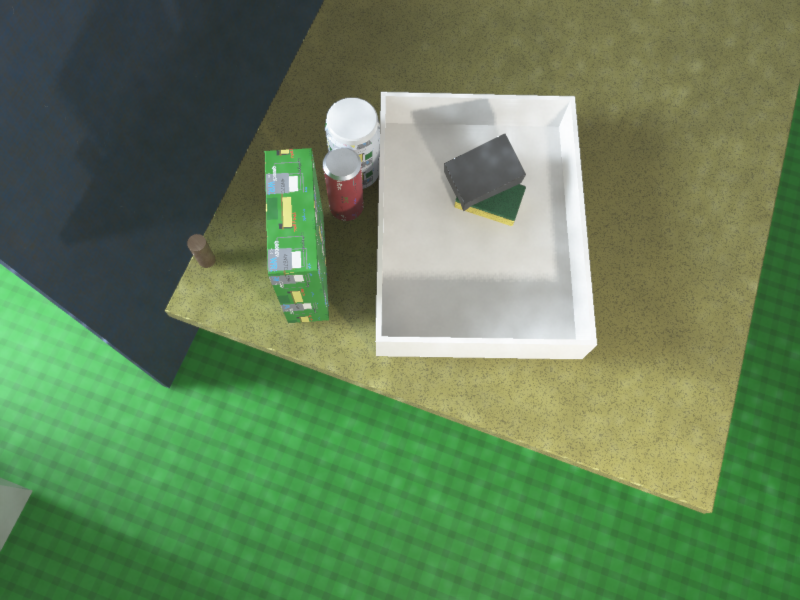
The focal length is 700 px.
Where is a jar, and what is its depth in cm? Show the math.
Pixel: (356, 134)
Edges: (327, 143), (379, 143)
Span in the image = 379 - 327 = 52 px
True span ≈ 7.4 cm
Distance from the camera = focal length × true span / span in the image = 700 × 7.4 / 52 = 99.6 cm
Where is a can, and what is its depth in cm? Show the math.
Pixel: (344, 183)
Edges: (326, 186), (361, 181)
Span in the image = √((361 - 326)² + (186 - 181)²) = 35 px
True span ≈ 5.1 cm
Distance from the camera = focal length × true span / span in the image = 700 × 5.1 / 35 = 102.0 cm
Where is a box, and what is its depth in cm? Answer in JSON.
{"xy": [296, 235], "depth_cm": 86.0}
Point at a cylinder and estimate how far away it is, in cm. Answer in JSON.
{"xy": [201, 250], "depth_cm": 99.6}
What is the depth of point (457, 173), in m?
1.03
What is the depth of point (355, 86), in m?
1.17
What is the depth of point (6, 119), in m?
0.98
